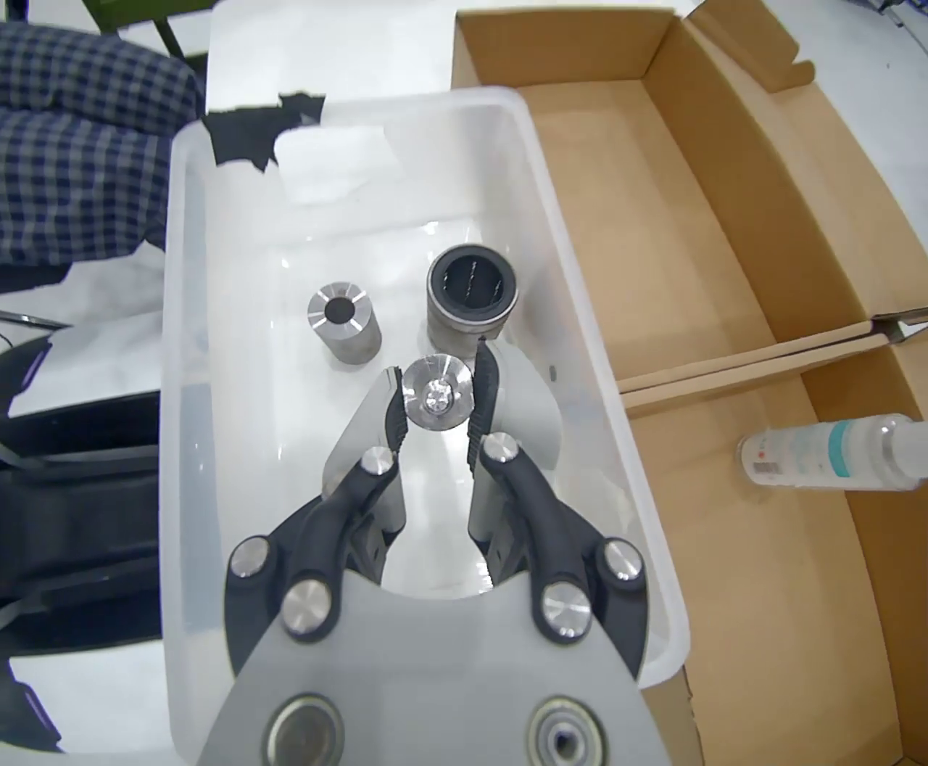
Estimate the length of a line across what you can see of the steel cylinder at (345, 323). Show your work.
Real size ≈ 3.5 cm
Edge pixels: (323, 341), (371, 303)
Size in pixels = √((371 − 323)² + (341 − 303)²) = 61 px
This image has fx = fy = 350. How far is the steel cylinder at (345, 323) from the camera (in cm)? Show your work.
Depth = focal length × real size ÷ size in pixels = 350 × 3.5 ÷ 61 = 20.1 cm
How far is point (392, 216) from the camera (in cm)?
26.7
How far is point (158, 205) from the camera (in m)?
0.41
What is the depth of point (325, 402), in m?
0.24
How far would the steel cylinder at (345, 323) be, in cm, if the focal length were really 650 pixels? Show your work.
Depth = focal length × real size ÷ size in pixels = 650 × 3.5 ÷ 61 = 37.3 cm
